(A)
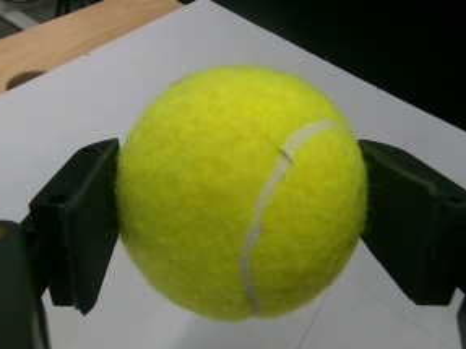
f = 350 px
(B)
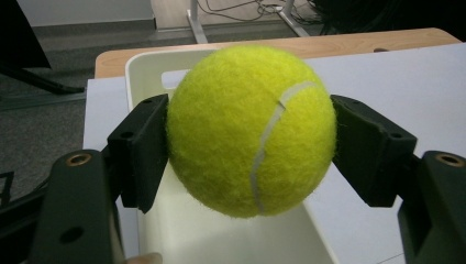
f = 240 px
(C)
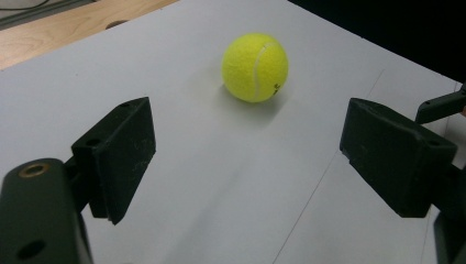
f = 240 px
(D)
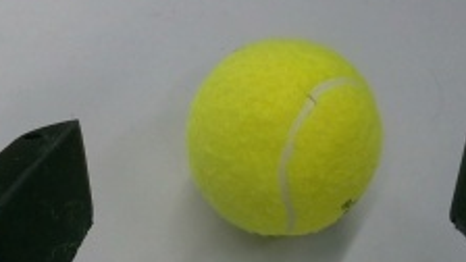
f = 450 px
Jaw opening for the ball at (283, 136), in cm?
~6.2 cm
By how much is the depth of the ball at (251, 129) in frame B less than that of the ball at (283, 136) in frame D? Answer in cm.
6.5 cm
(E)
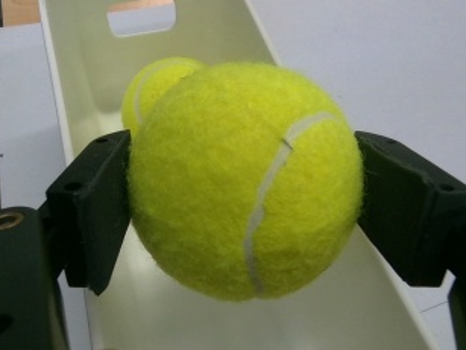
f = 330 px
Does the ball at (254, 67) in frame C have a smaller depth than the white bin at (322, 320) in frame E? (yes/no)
no
